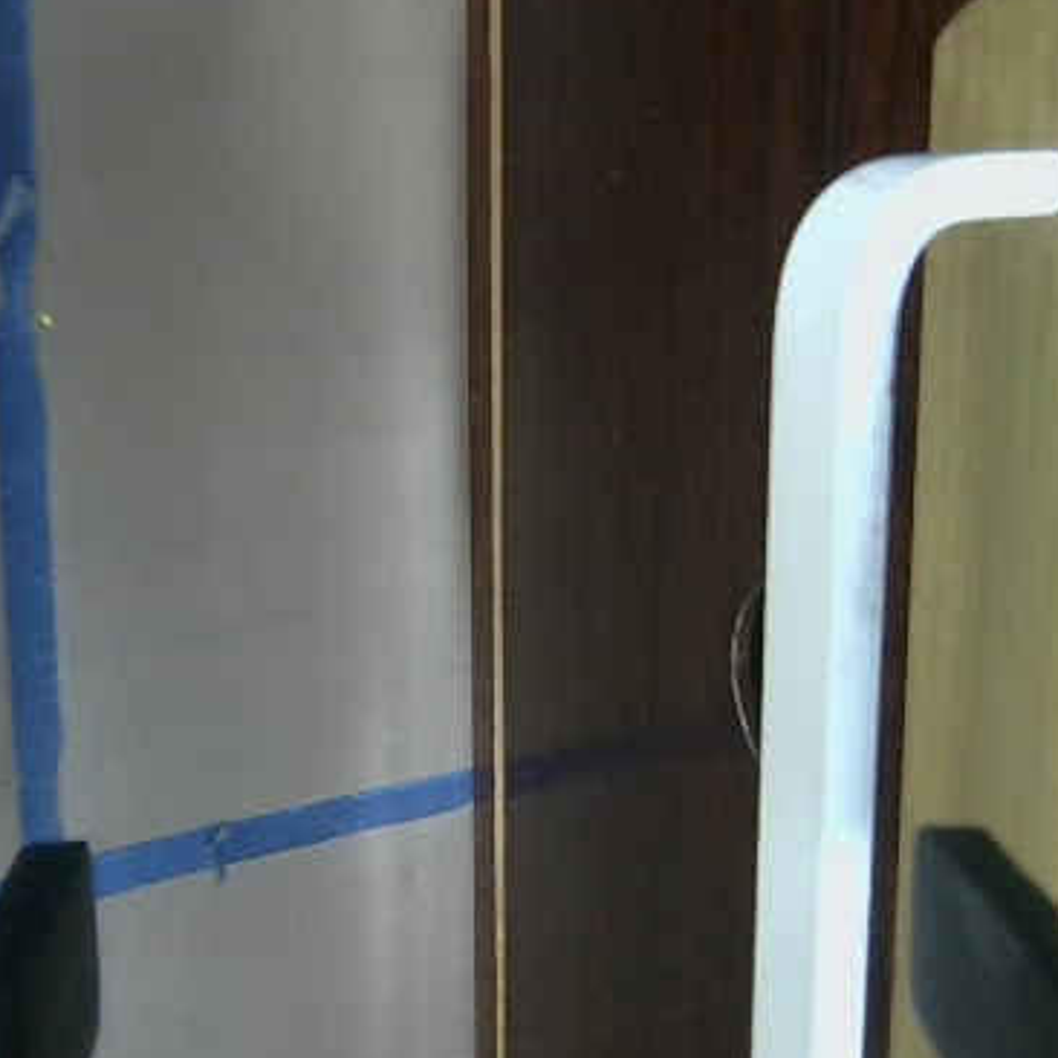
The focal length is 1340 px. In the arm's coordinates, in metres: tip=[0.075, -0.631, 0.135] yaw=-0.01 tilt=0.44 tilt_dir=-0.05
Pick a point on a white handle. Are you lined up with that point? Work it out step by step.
White handle: pixel (859, 241)
Going straight down, the gripper lands at: (178, 583)
Offset right in the image ≈ 0.043 m
Offset up in the image ≈ 0.072 m
Image right, in the arm's axes = (cos(yaw), sin(yaw)) = (cos(-0.01), sin(-0.01)) = (1.000, -0.010)
Image up, in the arm's axes = (-sin(yaw), cos(yaw)) = (0.010, 1.000)
Move = offset right · image right + offset up · image up = 0.043 · (1.000, -0.010) + 0.072 · (0.010, 1.000) = (0.044, 0.072) m
Goal = tip + move = (0.075, -0.631) + (0.044, 0.072) = (0.119, -0.559) m
Length of the move = √(0.044² + 0.072²) = 0.084 m
Lined up (within 0.02 m)? 0.084 ≥ 0.02, so no
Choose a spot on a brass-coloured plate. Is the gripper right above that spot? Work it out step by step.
Brass-coloured plate: pixel (1047, 59)
Going straight down, the gripper lands at: (178, 583)
Offset right in the image ≈ 0.075 m
Offset up in the image ≈ 0.095 m
Image right, in the arm's axes = (cos(yaw), sin(yaw)) = (cos(-0.01), sin(-0.01)) = (1.000, -0.010)
Image up, in the arm's axes = (-sin(yaw), cos(yaw)) = (0.010, 1.000)
Move = offset right · image right + offset up · image up = 0.075 · (1.000, -0.010) + 0.095 · (0.010, 1.000) = (0.076, 0.094) m
Goal = tip + move = (0.075, -0.631) + (0.076, 0.094) = (0.151, -0.537) m
Length of the move = √(0.076² + 0.094²) = 0.121 m
Lined up (within 0.02 m)? 0.121 ≥ 0.02, so no
